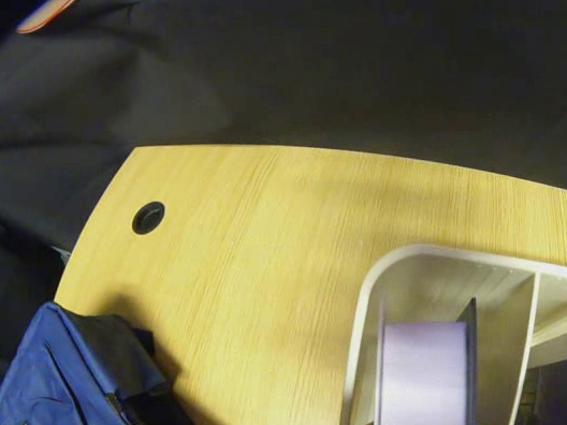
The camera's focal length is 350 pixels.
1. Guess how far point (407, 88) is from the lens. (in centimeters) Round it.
It's about 27 cm away.
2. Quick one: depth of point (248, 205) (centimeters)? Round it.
Maybe 42 cm.
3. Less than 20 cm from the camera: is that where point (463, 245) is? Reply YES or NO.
NO.
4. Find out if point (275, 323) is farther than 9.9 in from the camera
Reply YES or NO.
YES.
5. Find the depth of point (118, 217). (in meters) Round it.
0.49 m from the camera.
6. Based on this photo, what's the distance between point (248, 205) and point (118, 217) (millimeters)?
About 224 mm, straight-line.
